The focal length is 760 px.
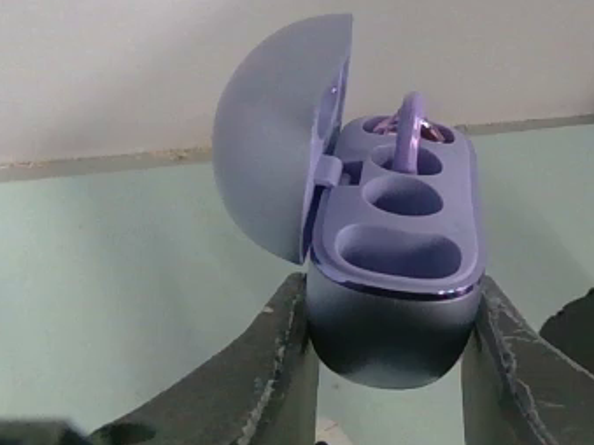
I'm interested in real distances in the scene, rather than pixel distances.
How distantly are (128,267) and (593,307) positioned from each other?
14.99 inches

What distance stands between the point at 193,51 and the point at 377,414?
595mm

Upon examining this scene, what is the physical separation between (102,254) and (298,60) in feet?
1.662

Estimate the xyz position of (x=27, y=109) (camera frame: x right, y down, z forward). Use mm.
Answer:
(-209, -90, 625)

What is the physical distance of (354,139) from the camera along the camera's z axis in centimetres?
14.0

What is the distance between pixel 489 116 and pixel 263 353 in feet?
2.807

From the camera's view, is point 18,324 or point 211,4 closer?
point 18,324

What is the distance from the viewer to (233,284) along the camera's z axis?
24.66 inches

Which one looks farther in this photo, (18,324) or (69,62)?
(69,62)

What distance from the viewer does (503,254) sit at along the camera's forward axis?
74.5 centimetres

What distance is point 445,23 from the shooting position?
2.451 feet

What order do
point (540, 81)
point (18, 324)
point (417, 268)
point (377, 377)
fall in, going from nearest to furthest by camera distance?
point (377, 377)
point (417, 268)
point (18, 324)
point (540, 81)

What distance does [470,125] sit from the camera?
0.902 meters

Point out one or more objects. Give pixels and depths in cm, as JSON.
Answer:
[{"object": "case", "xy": [395, 284], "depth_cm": 11.3}]

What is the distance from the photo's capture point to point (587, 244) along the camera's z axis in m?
0.799

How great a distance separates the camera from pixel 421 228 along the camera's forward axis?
119 mm

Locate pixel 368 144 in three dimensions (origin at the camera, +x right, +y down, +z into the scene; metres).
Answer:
(0.014, -0.014, 0.138)

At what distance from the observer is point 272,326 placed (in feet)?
0.373
